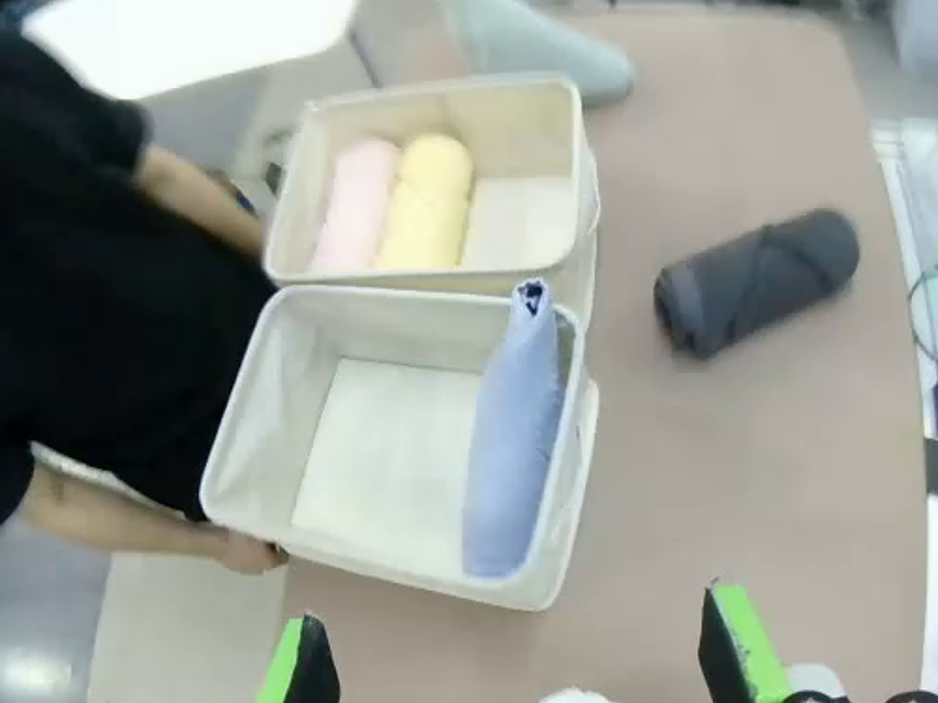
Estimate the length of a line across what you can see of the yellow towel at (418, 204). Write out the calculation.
Actual span ≈ 7.7 cm
Edges: (393, 198), (466, 215)
Apparent span = √((466 - 393)² + (215 - 198)²) = 75 px
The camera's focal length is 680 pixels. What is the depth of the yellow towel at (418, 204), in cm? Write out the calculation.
Depth = focal length · actual span / apparent span = 680 · 7.7 / 75 = 69.8 cm
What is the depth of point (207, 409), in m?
0.723
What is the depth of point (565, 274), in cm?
53.5
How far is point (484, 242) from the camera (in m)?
0.704
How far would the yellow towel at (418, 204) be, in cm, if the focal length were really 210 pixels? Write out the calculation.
Depth = focal length · actual span / apparent span = 210 · 7.7 / 75 = 21.6 cm
